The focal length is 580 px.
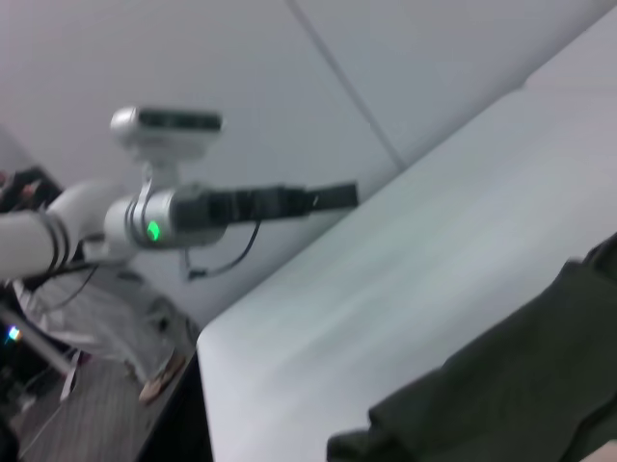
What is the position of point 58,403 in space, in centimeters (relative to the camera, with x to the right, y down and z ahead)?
(-141.4, 94.6, 326.4)

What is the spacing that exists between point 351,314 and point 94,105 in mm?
425

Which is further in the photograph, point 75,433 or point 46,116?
point 75,433

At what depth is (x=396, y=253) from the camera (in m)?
0.672

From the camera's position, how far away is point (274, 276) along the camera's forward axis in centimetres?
83.5

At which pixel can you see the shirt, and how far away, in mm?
(500, 385), 407 mm

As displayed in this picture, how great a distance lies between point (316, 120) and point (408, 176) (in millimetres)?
152

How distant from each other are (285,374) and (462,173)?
1.089ft

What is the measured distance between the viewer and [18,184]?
6.247 feet

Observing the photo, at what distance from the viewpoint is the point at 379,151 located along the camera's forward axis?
85.9 centimetres

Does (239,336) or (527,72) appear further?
(527,72)

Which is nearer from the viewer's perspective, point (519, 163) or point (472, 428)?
point (472, 428)

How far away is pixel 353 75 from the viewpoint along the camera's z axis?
0.816 m

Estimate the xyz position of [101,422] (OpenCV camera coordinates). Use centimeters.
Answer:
(-97.8, 87.2, 271.6)

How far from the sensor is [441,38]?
0.827 meters

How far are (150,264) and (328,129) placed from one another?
1.039ft

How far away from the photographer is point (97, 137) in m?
0.765

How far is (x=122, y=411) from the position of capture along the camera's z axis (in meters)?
2.671
